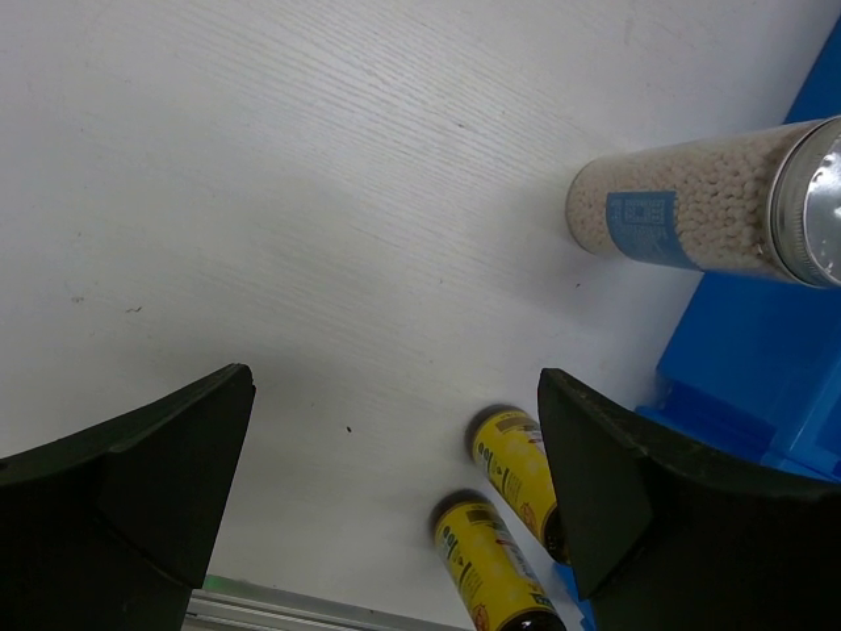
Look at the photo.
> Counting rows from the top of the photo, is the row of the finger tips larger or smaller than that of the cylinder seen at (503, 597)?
smaller
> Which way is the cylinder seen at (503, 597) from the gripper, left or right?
right
